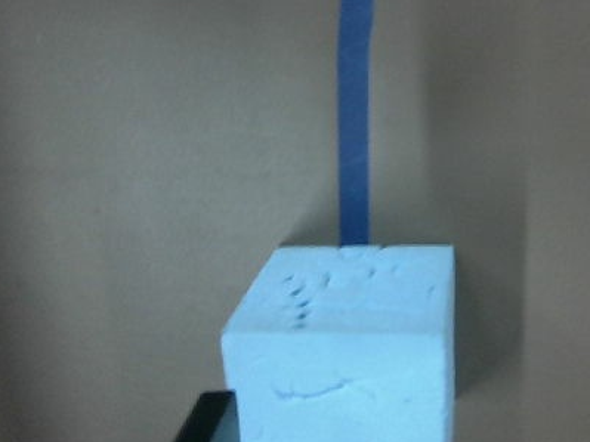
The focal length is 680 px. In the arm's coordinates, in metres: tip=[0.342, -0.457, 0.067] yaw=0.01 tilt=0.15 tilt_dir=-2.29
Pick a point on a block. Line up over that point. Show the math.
Block: at (337, 349)
Spot straight below the gripper: (445, 383)
Offset right in the picture ≈ -0.027 m
Offset up in the picture ≈ 0.008 m
Picture right, in the arm's axes = (cos(yaw), sin(yaw)) = (cos(0.01), sin(0.01)) = (1.000, 0.010)
Picture up, in the arm's axes = (-sin(yaw), cos(yaw)) = (-0.010, 1.000)
Move = offset right × picture right + offset up × picture up = -0.027 × (1.000, 0.010) + 0.008 × (-0.010, 1.000) = (-0.027, 0.008) m
New position = tip + move = (0.342, -0.457) + (-0.027, 0.008) = (0.315, -0.449) m
Distance to move = √((-0.027)² + 0.008²) = 0.028 m
Lined up already (within 0.02 m)? 0.028 ≥ 0.02, so no
